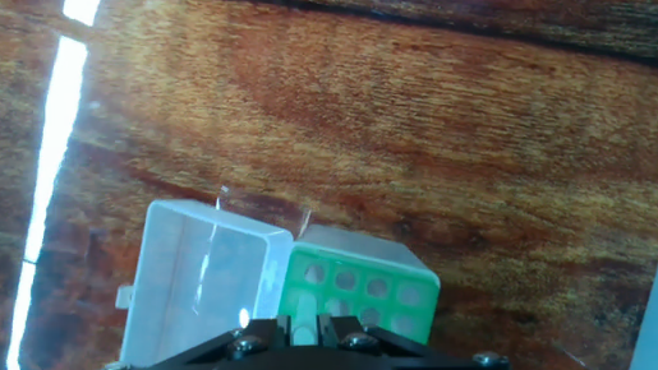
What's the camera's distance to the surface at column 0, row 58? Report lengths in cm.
about 45.0 cm
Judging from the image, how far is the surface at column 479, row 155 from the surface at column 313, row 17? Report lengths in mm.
about 166 mm
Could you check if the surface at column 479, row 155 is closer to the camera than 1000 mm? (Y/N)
Y
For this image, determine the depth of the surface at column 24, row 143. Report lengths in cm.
about 45.4 cm
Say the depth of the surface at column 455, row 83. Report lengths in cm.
about 44.3 cm
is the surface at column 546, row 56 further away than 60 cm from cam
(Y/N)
N
